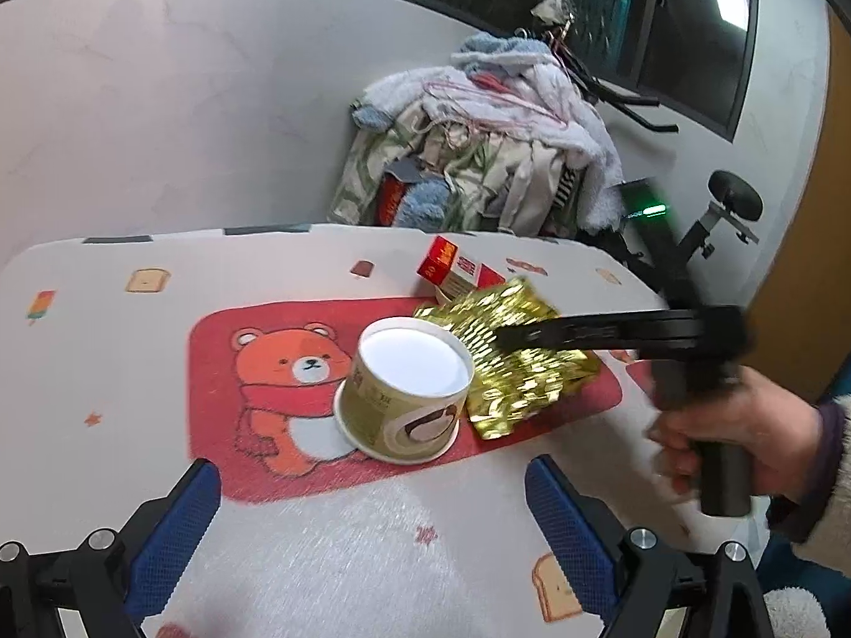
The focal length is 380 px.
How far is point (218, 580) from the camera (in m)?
0.15
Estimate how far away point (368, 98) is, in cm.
93.9
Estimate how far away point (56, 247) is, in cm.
32.8
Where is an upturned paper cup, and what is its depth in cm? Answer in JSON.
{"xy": [404, 397], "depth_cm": 20.1}
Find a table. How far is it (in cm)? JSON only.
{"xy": [62, 372], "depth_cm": 21.7}
